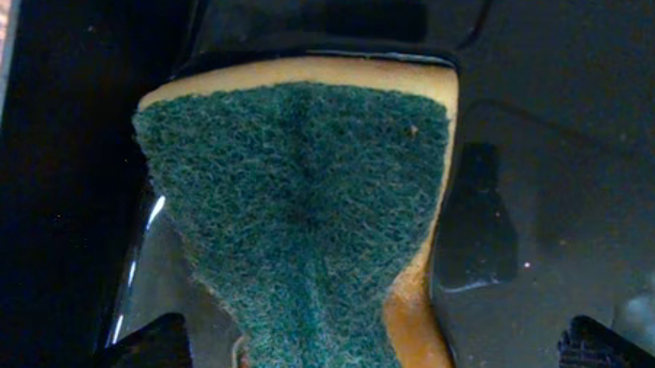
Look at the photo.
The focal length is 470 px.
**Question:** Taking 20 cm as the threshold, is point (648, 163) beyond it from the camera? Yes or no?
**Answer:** No.

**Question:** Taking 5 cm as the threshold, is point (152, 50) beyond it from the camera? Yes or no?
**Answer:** Yes.

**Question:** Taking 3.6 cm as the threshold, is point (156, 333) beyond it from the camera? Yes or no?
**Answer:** Yes.

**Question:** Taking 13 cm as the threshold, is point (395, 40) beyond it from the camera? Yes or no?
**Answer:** No.

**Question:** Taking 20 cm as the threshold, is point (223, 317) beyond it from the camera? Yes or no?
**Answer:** No.

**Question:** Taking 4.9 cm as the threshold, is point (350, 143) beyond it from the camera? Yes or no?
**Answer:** Yes.

